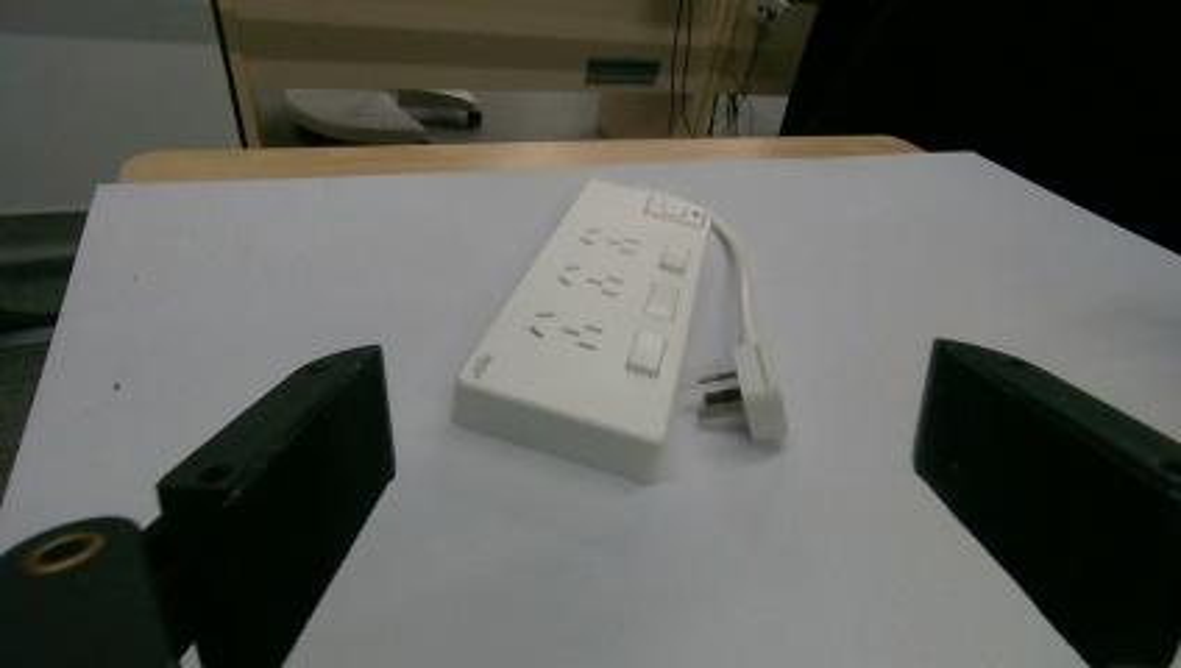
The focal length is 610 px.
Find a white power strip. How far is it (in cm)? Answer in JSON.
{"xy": [572, 368], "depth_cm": 25.2}
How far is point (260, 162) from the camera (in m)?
0.44
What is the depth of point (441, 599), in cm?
19.5
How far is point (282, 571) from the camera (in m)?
0.07
